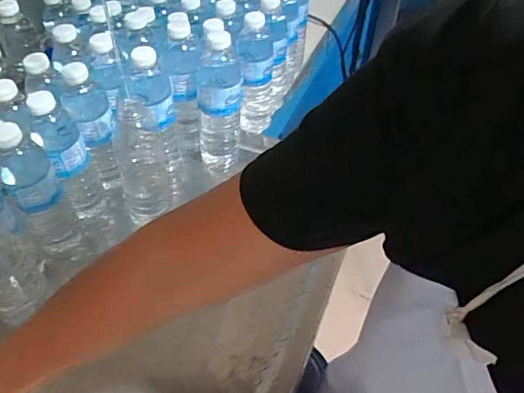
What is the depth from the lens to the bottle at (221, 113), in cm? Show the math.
Edge pixels: (219, 30), (219, 179)
Real span across the line of sight ~ 21.6 cm
Span in the image = 179 - 30 = 149 px
Focal length ~ 460 px
Depth = focal length * real span / span in the image = 460 * 21.6 / 149 = 66.7 cm
